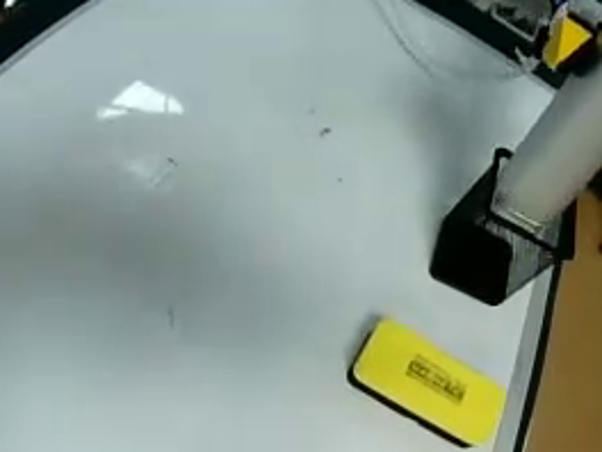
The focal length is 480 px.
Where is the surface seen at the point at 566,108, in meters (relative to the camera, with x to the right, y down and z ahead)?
(0.149, -0.073, 0.243)

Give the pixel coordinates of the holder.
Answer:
(484, 254)

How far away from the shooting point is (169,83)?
17.33 inches

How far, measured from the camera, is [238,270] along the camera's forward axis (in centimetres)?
35.5

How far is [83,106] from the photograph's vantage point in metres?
0.405

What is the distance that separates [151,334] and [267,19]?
14.78 inches

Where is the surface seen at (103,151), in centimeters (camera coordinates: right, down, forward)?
(-17.2, -6.4, 38.5)

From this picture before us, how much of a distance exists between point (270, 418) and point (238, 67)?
1.094 feet

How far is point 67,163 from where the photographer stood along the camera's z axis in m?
0.372

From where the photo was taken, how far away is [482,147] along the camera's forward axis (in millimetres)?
493

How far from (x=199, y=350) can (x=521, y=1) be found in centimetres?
200.0

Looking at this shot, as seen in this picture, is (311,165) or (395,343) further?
(311,165)

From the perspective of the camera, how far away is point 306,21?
539 mm

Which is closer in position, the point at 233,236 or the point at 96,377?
the point at 96,377

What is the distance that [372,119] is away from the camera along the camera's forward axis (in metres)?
0.472

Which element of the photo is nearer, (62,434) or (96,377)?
(62,434)

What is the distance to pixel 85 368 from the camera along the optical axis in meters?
0.292

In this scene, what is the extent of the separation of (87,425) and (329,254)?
222 mm

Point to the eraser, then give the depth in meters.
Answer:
[429,380], 0.316 meters
